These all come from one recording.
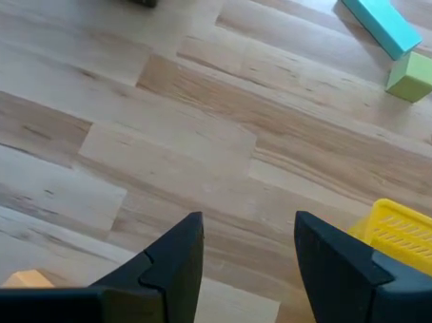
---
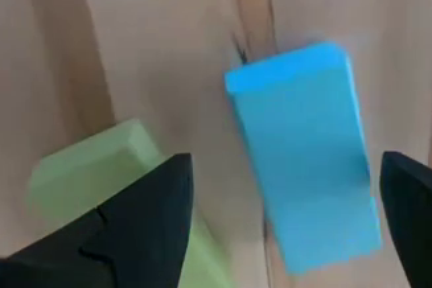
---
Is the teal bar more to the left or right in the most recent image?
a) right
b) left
a

